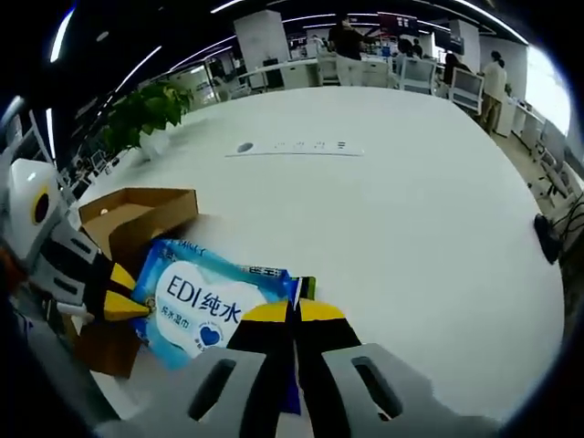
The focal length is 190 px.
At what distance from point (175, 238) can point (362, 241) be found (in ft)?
0.880

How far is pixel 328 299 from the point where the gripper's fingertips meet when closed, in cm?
5.3

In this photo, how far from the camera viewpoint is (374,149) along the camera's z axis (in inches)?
12.50

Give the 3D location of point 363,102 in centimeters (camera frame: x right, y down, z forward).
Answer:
(22.3, -35.7, 50.4)

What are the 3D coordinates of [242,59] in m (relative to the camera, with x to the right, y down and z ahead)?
(-1.436, -4.411, 3.979)

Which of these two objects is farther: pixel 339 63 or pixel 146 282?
pixel 339 63

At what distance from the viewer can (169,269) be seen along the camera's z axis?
145 mm

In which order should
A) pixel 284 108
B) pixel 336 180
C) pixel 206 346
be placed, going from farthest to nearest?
pixel 284 108 > pixel 336 180 > pixel 206 346

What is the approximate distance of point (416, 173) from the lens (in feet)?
0.845

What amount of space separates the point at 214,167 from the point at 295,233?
259 millimetres

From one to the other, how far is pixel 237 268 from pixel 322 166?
226 mm

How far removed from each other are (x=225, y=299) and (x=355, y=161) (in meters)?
0.280

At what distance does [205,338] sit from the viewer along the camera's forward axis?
0.106 m

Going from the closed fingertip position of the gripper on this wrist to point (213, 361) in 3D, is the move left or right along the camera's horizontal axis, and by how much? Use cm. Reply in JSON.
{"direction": "left", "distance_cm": 3.9}

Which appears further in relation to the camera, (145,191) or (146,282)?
(145,191)

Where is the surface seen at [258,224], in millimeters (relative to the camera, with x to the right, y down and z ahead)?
(-45, 12, 248)

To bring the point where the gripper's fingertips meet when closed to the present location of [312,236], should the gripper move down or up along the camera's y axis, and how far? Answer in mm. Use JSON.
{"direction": "up", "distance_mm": 31}

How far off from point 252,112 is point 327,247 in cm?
59.3

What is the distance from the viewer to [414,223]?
0.203 m

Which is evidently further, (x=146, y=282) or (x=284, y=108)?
(x=284, y=108)

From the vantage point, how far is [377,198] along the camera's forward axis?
24.0 cm

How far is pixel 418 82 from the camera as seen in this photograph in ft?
4.738

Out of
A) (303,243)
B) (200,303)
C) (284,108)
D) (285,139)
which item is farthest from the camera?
(284,108)

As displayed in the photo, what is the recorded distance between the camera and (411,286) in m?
0.157

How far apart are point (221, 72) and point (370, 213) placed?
6204 millimetres

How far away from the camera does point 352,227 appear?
218mm

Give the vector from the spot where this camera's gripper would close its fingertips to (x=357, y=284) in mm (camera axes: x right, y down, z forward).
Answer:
(51, 12, 45)
